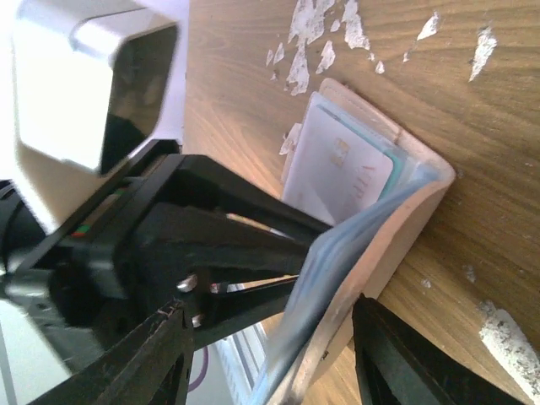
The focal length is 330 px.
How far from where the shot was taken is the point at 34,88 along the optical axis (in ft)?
0.281

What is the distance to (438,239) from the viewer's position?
4.44 inches

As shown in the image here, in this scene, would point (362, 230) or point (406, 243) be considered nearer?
point (362, 230)

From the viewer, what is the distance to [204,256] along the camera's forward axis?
0.369 feet

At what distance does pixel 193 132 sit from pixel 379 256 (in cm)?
46.9

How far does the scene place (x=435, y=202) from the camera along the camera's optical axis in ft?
0.354

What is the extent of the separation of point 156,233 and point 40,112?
47 mm

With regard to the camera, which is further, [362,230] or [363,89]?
[363,89]

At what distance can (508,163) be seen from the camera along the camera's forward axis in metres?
0.091

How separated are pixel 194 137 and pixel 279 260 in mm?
427

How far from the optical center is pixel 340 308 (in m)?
0.087

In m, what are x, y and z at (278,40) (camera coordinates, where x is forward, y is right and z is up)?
(0.225, 0.005, 0.112)

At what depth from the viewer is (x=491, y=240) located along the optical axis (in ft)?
0.315

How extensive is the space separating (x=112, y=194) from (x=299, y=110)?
11.9cm

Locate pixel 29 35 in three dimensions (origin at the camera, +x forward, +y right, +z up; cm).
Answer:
(7.9, -5.9, 4.1)

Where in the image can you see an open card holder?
(405, 227)

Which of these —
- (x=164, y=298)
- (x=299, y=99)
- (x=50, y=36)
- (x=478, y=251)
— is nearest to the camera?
(x=50, y=36)

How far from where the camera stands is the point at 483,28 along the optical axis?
9.6cm
